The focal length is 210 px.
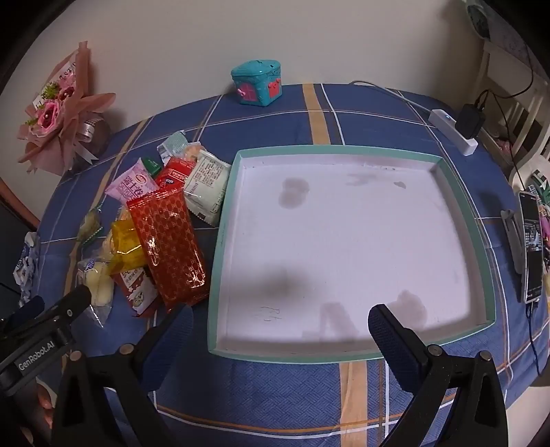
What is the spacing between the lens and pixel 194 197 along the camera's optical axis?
0.219 metres

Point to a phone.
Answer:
(532, 247)

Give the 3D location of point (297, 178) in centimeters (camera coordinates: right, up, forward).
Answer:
(2.3, 7.8, 25.2)

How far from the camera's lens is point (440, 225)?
0.667ft

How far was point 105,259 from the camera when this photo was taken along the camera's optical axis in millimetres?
194

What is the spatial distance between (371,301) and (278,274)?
93mm

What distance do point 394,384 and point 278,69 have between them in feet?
1.633

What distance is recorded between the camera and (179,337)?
0.278 feet

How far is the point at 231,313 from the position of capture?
7.44 inches

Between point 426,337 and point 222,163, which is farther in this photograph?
point 222,163

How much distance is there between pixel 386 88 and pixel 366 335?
0.541m

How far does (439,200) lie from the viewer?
21.8 cm

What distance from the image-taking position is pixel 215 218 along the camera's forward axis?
23.6 centimetres

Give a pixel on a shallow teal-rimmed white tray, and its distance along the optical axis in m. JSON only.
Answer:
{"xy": [344, 149], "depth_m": 0.238}

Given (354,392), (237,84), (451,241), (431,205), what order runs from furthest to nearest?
(237,84) → (431,205) → (451,241) → (354,392)

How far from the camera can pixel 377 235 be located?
0.208 meters

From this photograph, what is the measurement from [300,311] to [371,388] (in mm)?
103

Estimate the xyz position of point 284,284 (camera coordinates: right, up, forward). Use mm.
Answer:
(6, -40, 197)

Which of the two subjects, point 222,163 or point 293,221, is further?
point 222,163

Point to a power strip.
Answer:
(453,132)
